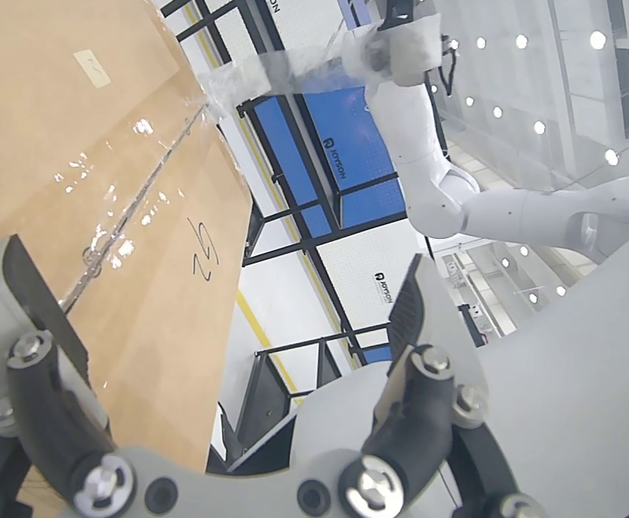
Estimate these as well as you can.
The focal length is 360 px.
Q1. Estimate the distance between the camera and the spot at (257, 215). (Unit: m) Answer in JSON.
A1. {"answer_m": 1.507}

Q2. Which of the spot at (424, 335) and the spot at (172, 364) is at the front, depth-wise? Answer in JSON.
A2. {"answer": "spot at (424, 335)"}

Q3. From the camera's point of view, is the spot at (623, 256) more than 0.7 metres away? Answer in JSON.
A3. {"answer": false}

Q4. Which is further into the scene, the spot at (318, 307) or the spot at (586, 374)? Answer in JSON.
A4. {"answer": "spot at (318, 307)"}

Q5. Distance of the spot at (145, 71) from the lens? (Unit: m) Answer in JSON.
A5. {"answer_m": 0.224}

